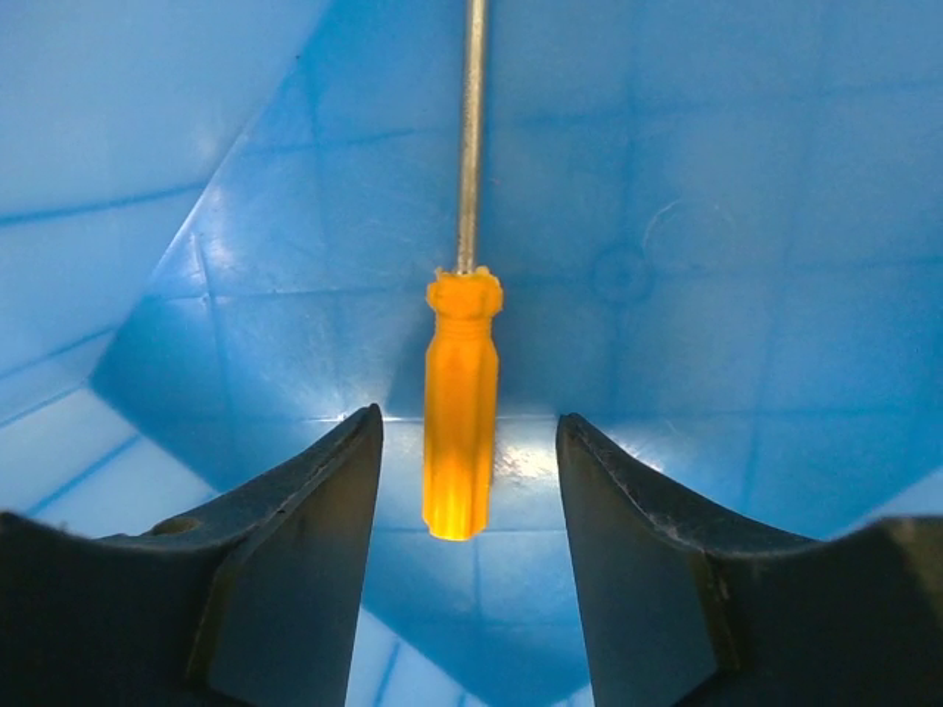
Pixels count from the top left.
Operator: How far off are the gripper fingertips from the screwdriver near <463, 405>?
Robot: approximately 0.019m
